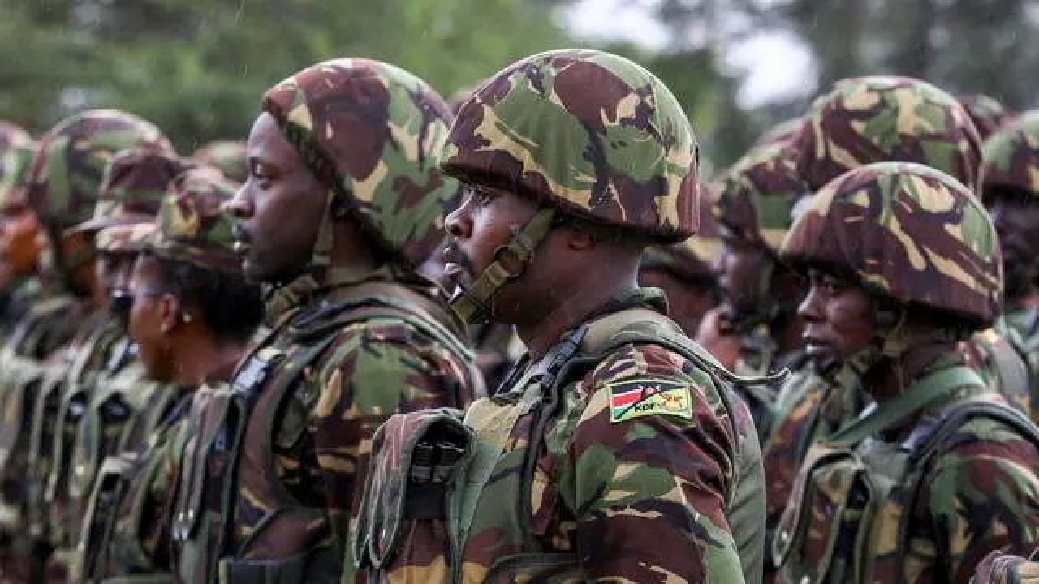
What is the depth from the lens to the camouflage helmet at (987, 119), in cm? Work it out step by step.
Edges: (959, 94), (986, 138)
Real span across the line of sight ≈ 30.5 cm
Apparent span = √((986 − 959)² + (138 − 94)²) = 52 px
Focal length ≈ 3340 px
Depth = focal length × real span / apparent span = 3340 × 30.5 / 52 = 1959.0 cm
